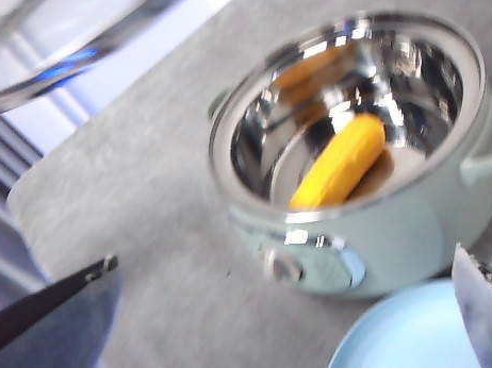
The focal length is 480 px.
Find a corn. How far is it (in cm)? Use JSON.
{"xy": [339, 161], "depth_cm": 42.8}
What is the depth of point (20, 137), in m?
1.395
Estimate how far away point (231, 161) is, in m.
0.420
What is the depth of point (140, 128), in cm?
75.4
